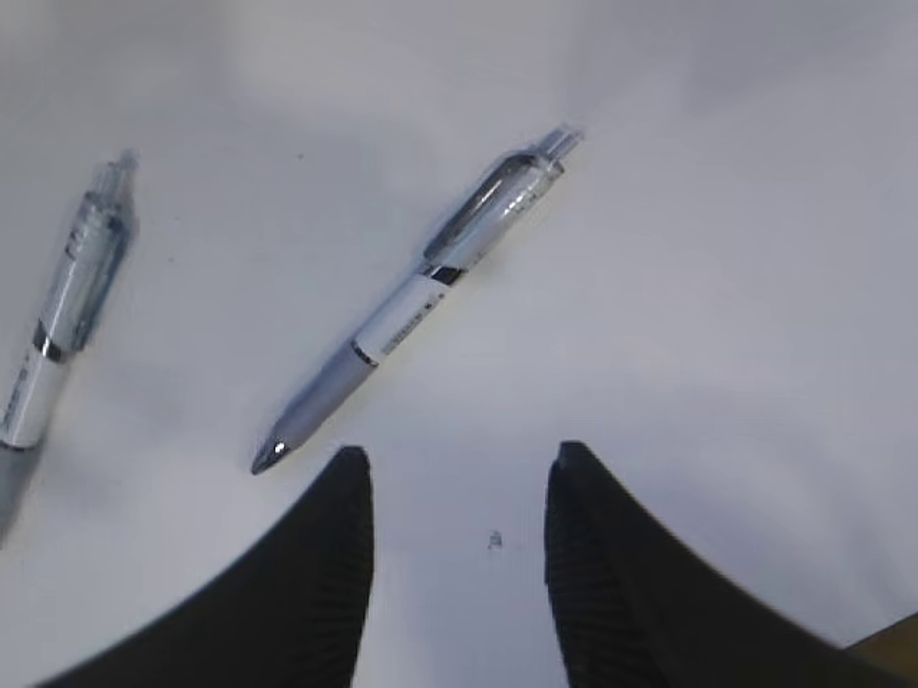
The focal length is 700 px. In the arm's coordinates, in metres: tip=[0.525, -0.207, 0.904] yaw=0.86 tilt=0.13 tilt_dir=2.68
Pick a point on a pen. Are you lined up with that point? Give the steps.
Pen: at (527, 172)
Going straight down, the gripper lands at: (459, 295)
Offset right in the picture ≈ 0.021 m
Offset up in the picture ≈ 0.039 m
Picture right, in the arm's axes = (cos(yaw), sin(yaw)) = (cos(0.86), sin(0.86)) = (0.652, 0.758)
Picture up, in the arm's axes = (-sin(yaw), cos(yaw)) = (-0.758, 0.652)
Move = offset right * picture right + offset up * picture up = 0.021 * (0.652, 0.758) + 0.039 * (-0.758, 0.652) = (-0.016, 0.041) m
Target = tip + move = (0.525, -0.207) + (-0.016, 0.041) = (0.509, -0.166) m
Distance to move = sqrt((-0.016)^2 + 0.041^2) = 0.044 m
Lined up (within 0.02 m)? 0.044 >= 0.02, so no
